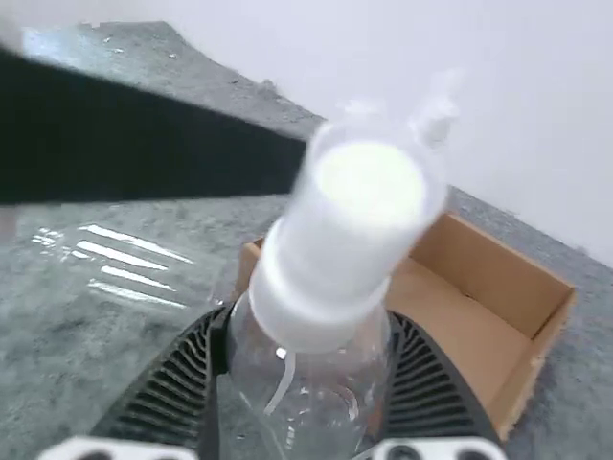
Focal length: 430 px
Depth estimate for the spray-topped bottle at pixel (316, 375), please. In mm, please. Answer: 104
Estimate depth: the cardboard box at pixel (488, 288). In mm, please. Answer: 339
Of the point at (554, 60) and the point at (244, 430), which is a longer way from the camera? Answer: point at (554, 60)
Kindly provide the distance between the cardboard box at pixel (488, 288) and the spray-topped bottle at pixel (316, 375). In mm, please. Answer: 272
